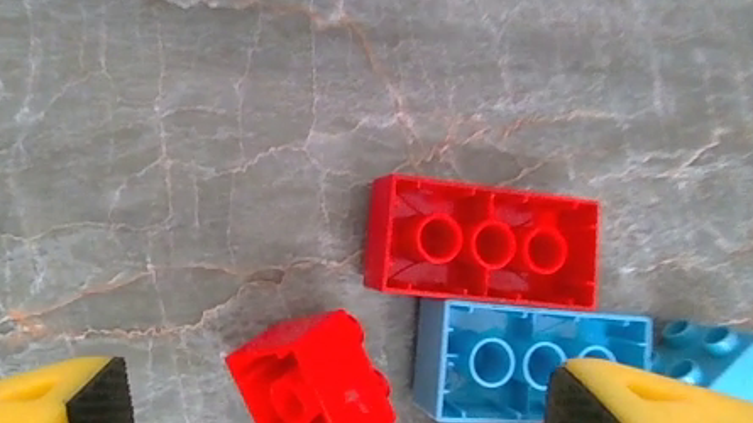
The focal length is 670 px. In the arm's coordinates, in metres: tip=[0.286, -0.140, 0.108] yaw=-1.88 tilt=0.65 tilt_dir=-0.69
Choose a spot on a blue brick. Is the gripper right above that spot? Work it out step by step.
Blue brick: pixel (486, 361)
Spot straight below the gripper: (249, 317)
Gap right in the picture ≈ 0.063 m
Gap up in the picture ≈ -0.012 m
Picture right, in the arm's axes = (cos(yaw), sin(yaw)) = (cos(-1.88), sin(-1.88)) = (-0.304, -0.953)
Picture up, in the arm's axes = (-sin(yaw), cos(yaw)) = (0.953, -0.304)
Move = gap right · picture right + gap up · picture up = 0.063 · (-0.304, -0.953) + (-0.012) · (0.953, -0.304) = (-0.031, -0.056) m
Target = tip + move = (0.286, -0.140) + (-0.031, -0.056) = (0.255, -0.196) m
Length of the move = √((-0.031)² + (-0.056)²) = 0.064 m
Lined up (within 0.02 m)? 0.064 ≥ 0.02, so no
